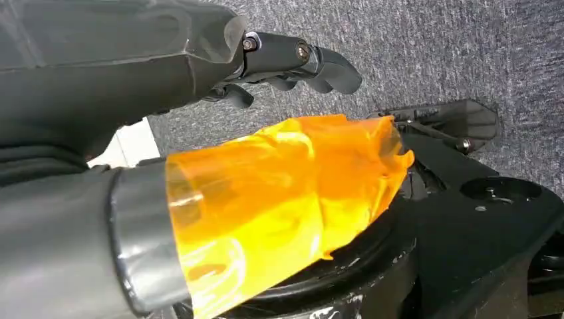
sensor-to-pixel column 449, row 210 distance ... 19.4 cm
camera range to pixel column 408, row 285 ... 10.3 cm
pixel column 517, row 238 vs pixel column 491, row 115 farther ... pixel column 491, row 115
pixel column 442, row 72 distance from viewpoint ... 52.7 cm
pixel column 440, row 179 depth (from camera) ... 25.8 cm
